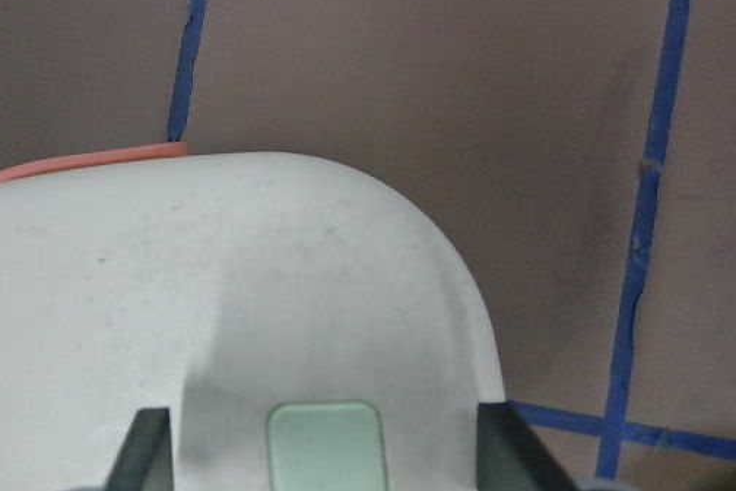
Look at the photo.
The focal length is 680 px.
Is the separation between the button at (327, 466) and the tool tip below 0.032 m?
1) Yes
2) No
1
